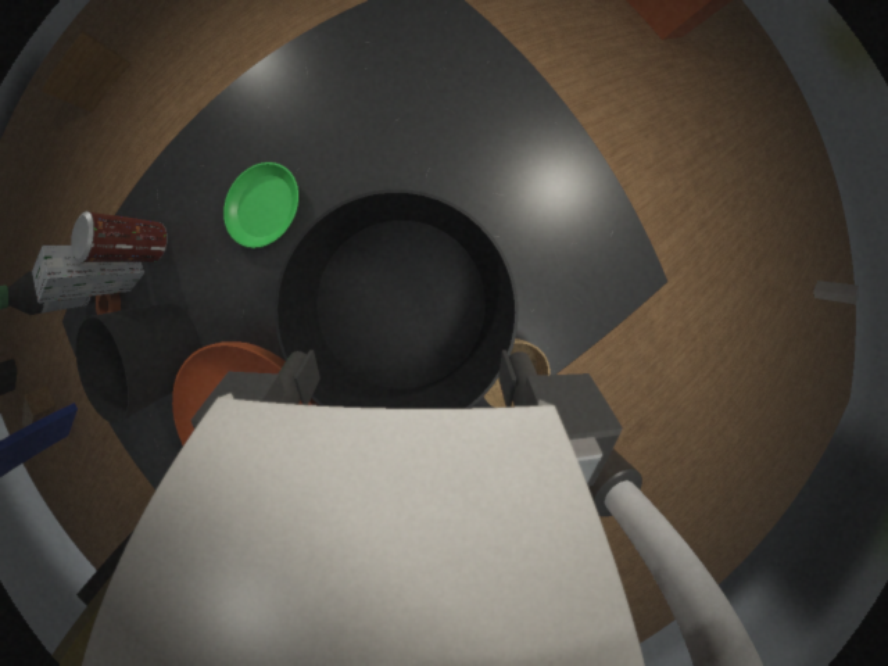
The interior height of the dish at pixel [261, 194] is 1.1 cm.
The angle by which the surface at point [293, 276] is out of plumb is 3°.
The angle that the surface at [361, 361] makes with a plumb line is 90°.
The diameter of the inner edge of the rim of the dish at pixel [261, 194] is 9.2 cm.
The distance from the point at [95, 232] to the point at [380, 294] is 32.6 cm.
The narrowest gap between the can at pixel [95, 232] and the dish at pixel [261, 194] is 10.8 cm.
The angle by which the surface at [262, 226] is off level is 0°.
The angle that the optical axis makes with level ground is 79°.
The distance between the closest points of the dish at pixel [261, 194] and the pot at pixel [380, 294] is 5.3 cm.
